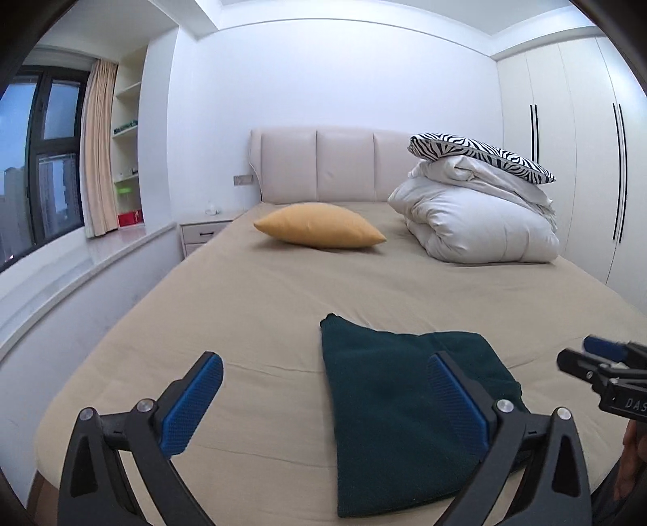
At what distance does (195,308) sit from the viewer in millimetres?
464

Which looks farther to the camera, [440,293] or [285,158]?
[285,158]

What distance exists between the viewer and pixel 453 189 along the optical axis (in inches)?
27.68

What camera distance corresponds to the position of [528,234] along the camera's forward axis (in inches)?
24.36

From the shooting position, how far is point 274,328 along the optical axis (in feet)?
1.357

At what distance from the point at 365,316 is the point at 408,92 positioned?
204.1cm

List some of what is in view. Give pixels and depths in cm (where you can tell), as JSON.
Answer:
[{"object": "yellow pillow", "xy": [319, 225], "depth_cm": 77.1}, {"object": "dark green garment", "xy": [396, 409], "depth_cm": 23.5}, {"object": "window ledge", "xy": [81, 263]}, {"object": "beige bed", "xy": [251, 307], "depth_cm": 47.6}, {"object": "wardrobe", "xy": [574, 161]}, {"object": "folded white duvet", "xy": [477, 218], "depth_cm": 63.1}]

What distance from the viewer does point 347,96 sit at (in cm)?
159.0

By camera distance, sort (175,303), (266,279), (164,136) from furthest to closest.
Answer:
(164,136), (266,279), (175,303)

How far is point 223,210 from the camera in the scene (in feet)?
6.471

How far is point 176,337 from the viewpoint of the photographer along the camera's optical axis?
374 millimetres

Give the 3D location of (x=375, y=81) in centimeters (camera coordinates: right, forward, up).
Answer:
(41.4, 151.5, 160.7)

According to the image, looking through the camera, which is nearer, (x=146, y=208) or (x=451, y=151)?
(x=451, y=151)

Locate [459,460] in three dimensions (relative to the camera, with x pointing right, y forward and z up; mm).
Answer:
(138, 176, -187)

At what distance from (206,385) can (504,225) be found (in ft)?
2.742

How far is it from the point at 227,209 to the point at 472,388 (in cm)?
220.2

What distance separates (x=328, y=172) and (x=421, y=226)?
1.047 meters

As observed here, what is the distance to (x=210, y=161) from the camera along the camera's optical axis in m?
1.796
